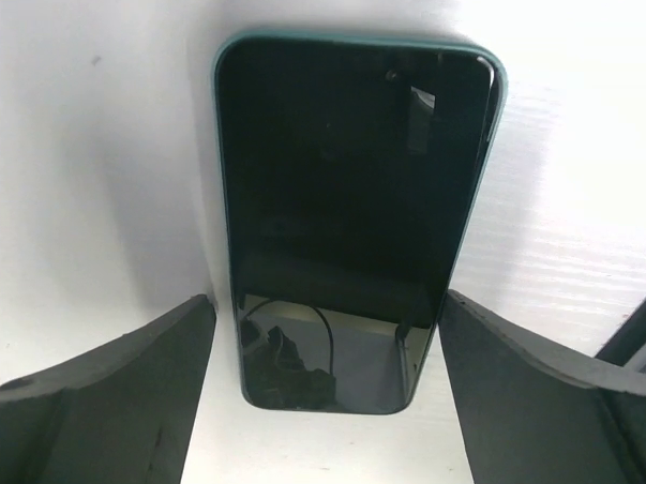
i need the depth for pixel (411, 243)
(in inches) Roughly 5.1 in
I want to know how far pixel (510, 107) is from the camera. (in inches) Roughly 4.3 in
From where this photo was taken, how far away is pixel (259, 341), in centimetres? Roughly 15.5 cm
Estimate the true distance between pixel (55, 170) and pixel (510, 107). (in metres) Roughly 0.128 m
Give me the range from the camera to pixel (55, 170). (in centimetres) Roughly 12.0 cm
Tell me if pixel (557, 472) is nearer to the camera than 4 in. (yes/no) Yes
